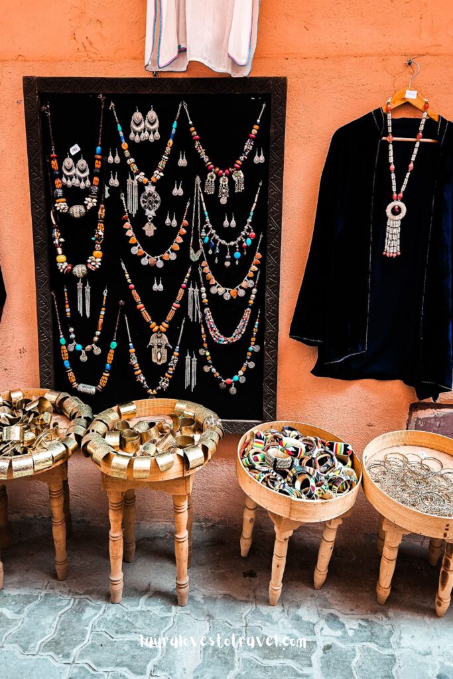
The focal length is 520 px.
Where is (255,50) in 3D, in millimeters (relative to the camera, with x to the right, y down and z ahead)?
(120, -1190, 2127)

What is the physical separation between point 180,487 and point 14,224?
1396mm

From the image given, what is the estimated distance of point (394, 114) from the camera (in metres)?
2.12

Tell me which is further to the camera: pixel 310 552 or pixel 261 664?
pixel 310 552

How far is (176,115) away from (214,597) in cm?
206

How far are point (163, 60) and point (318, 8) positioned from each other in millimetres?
663

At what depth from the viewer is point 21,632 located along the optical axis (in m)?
2.03

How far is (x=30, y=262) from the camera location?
2.40 m

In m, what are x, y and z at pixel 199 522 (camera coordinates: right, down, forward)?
(-0.14, 0.94, 2.67)

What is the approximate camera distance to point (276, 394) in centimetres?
243

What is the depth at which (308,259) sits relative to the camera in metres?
2.24

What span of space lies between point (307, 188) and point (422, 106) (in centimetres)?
54

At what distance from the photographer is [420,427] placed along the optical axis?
245cm

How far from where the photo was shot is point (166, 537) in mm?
2588

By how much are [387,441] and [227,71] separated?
5.62 ft

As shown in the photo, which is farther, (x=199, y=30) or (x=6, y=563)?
(x=6, y=563)

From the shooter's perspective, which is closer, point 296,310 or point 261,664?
point 261,664

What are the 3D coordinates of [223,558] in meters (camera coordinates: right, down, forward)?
(-0.02, 1.04, 2.44)

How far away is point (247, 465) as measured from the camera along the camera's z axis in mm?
2148

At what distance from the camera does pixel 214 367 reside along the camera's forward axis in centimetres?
243

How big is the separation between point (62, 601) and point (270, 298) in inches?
62.1
